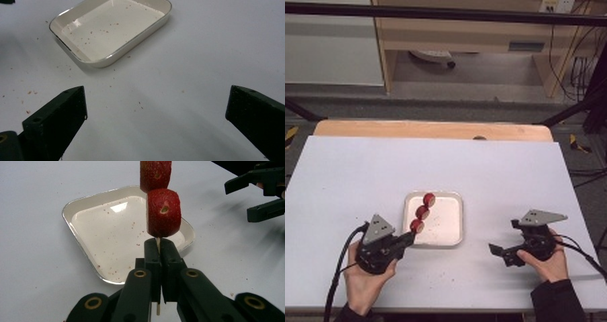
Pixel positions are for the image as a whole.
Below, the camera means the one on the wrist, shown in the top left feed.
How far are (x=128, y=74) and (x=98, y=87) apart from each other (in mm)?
37

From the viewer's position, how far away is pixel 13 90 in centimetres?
18.3

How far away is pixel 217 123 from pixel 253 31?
0.13 m

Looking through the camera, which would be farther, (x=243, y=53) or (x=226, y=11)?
(x=226, y=11)

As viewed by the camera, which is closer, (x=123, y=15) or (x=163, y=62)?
(x=163, y=62)

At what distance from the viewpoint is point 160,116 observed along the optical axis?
13.4cm

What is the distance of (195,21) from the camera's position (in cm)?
20.3

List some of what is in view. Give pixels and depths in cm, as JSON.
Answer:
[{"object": "tray", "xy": [134, 39], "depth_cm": 17.4}]

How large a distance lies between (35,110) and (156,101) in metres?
0.13

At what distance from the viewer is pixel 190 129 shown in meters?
0.12

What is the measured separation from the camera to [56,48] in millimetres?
219

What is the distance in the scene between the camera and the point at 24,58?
0.22 m

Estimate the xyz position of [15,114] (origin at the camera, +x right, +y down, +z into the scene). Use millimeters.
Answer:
(-141, 38, 161)

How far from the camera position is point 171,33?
197mm

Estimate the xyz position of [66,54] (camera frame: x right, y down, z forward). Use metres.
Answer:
(-0.108, -0.037, 0.207)

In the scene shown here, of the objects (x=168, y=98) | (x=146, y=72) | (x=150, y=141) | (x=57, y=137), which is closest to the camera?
(x=57, y=137)

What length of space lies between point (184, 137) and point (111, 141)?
0.06 m

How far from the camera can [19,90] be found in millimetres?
181
